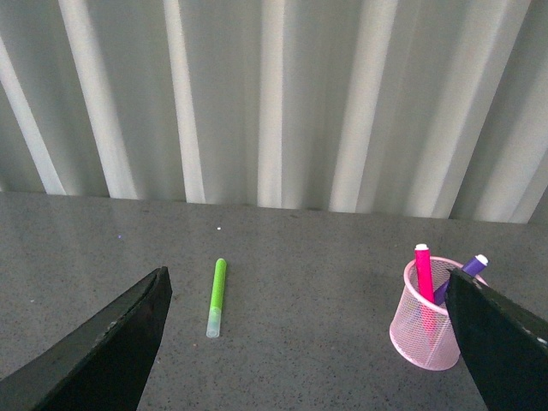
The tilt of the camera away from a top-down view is 61°.
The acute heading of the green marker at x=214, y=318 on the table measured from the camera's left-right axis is 88°.
